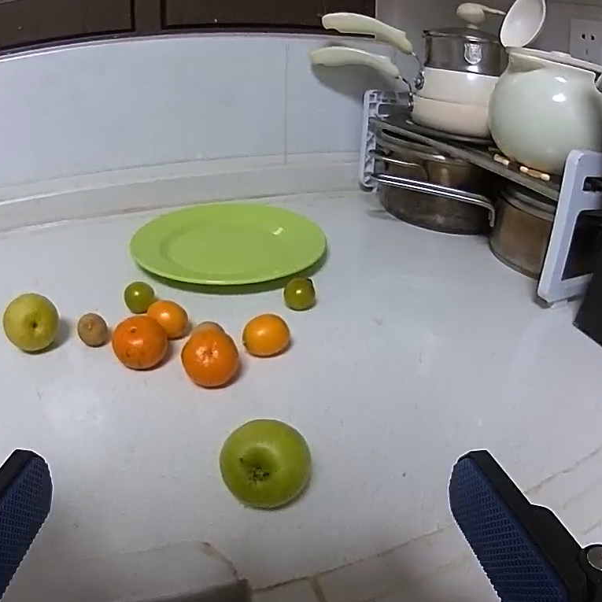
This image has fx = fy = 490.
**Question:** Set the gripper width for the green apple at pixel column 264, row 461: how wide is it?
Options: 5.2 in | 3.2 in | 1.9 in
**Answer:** 1.9 in

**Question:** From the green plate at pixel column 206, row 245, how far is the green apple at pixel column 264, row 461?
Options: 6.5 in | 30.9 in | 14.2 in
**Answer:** 14.2 in

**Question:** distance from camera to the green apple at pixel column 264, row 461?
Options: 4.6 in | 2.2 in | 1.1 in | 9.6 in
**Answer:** 9.6 in

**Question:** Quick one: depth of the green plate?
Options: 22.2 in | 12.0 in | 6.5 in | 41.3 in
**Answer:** 22.2 in

